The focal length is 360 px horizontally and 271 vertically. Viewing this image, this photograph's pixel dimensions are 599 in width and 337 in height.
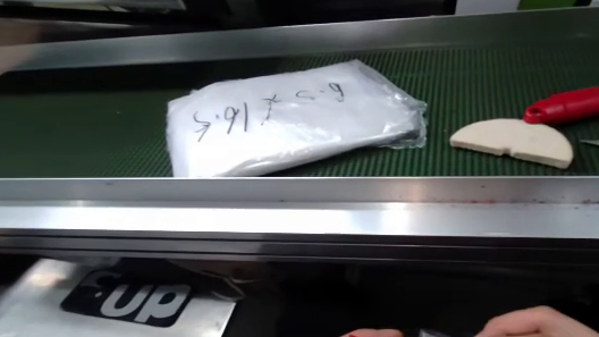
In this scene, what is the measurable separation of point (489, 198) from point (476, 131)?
0.091 m

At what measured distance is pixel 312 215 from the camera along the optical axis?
0.944ft

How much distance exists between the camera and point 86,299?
591 mm

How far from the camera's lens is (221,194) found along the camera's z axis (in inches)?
12.61

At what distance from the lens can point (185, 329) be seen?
52.5 centimetres

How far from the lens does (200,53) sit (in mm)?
583

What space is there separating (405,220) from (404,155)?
0.298ft

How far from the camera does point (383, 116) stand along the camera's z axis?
13.23 inches

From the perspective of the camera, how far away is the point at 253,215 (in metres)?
0.304

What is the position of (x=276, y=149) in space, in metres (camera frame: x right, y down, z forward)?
(-0.016, -0.021, 0.337)

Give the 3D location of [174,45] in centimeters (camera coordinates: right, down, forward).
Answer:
(-15.6, -21.8, 60.2)

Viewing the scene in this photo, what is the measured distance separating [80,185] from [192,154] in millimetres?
89

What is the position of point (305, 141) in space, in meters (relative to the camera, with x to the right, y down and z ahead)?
(0.008, -0.031, 0.336)

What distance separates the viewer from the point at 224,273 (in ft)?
1.382

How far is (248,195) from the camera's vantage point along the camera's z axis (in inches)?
12.41
